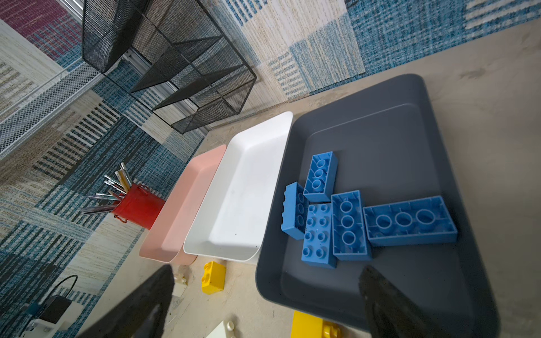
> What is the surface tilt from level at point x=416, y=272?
roughly 2°
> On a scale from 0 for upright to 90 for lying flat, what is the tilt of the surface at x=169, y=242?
roughly 88°
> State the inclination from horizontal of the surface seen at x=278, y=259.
roughly 79°
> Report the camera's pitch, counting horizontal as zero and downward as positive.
roughly 36°
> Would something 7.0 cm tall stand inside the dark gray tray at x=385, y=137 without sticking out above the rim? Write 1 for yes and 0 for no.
0
